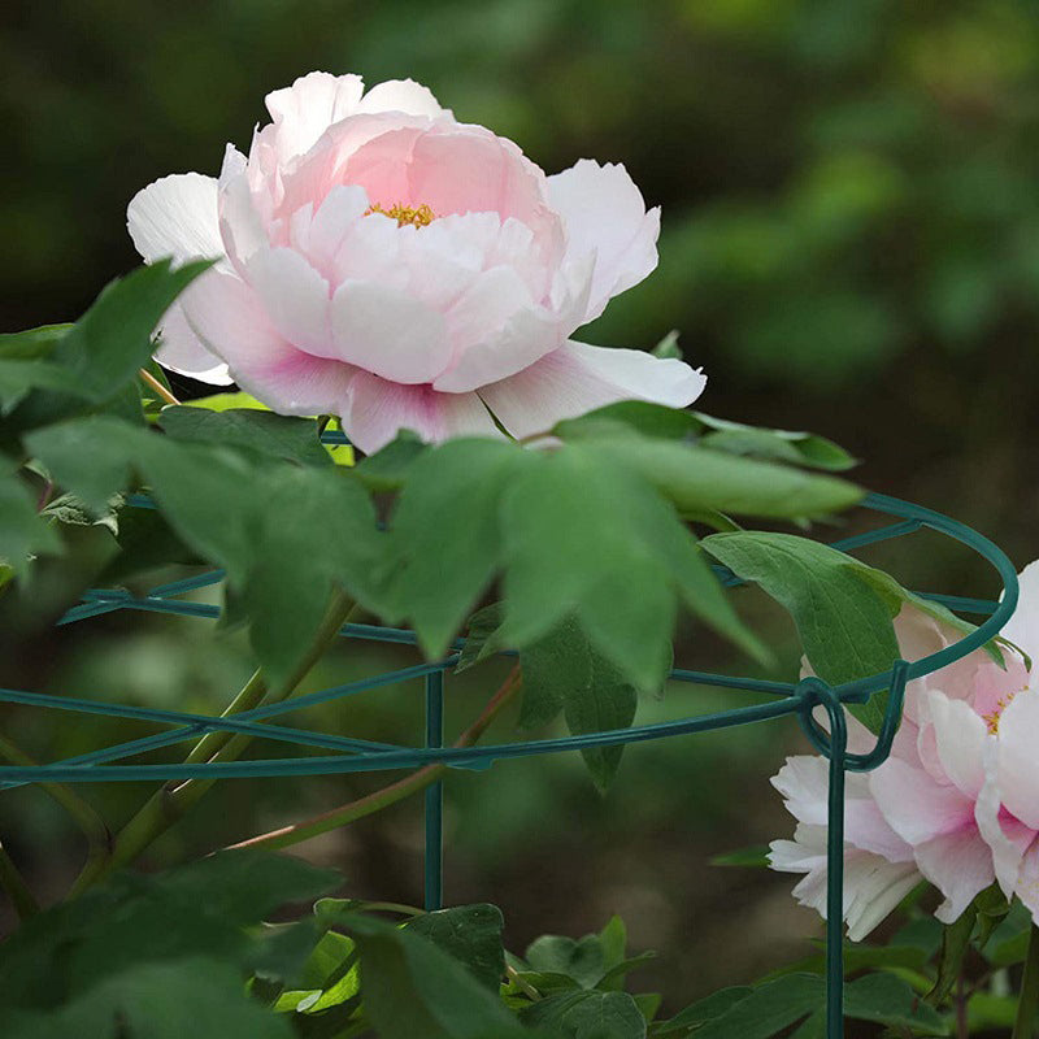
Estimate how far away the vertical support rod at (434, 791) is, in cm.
188.2
